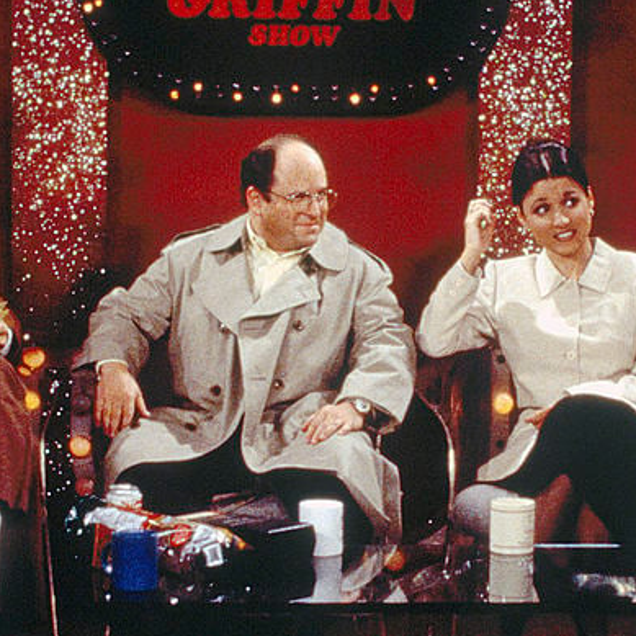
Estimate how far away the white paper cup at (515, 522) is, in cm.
286.3
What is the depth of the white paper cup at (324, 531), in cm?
293.8
